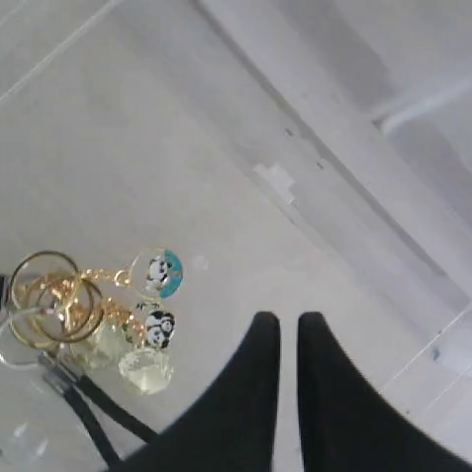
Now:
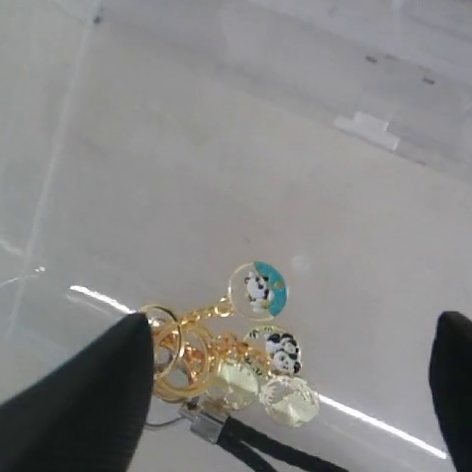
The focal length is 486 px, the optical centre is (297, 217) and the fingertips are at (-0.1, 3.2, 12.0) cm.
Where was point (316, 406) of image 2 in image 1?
[167, 380]
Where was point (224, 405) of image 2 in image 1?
[82, 362]
